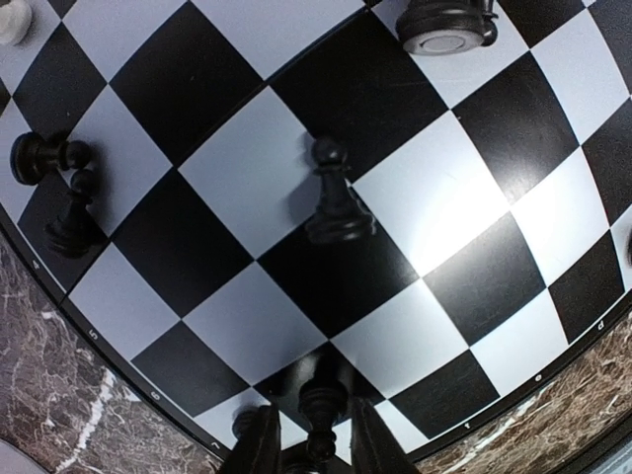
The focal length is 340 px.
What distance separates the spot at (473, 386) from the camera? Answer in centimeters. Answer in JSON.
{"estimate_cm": 9.9}

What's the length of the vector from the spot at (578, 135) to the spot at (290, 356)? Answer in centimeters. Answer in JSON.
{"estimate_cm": 10.8}

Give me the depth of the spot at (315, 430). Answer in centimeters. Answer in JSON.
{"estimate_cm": 8.9}

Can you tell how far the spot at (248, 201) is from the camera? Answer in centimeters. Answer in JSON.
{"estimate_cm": 8.4}

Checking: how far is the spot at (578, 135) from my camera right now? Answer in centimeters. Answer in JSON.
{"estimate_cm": 7.3}

